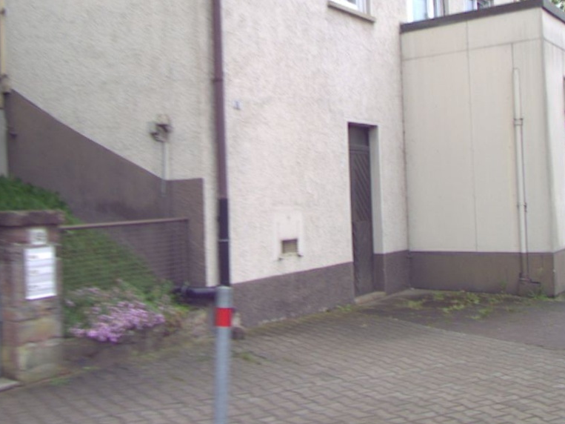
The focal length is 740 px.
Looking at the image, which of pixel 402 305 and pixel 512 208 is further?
pixel 512 208

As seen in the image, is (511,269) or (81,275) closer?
(81,275)

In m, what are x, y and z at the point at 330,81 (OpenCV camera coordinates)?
(0.59, -1.59, 9.42)

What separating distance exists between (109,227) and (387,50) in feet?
16.9

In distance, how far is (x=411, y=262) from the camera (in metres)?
11.3

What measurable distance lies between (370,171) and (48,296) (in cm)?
600

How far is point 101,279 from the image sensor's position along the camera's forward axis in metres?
6.86

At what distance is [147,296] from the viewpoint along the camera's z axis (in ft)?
22.2

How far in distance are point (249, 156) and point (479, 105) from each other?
14.2ft

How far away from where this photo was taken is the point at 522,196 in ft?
34.5

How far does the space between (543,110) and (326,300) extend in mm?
3972

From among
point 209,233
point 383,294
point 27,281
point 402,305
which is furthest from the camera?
point 383,294

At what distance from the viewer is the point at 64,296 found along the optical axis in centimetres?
612

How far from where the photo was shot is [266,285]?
26.7 feet

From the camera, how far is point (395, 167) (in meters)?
11.0

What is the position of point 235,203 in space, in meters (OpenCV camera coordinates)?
(-0.51, -0.08, 7.68)

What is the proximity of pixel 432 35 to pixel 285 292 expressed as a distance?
4.81m

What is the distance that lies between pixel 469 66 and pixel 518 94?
0.83 metres

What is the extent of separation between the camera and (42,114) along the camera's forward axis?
8.64 metres

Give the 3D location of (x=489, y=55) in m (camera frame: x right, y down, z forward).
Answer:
(2.89, -2.12, 10.65)

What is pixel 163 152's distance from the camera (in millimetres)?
7616

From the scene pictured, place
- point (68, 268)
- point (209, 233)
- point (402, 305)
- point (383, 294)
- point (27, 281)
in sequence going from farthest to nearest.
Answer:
point (383, 294) > point (402, 305) > point (209, 233) > point (68, 268) > point (27, 281)
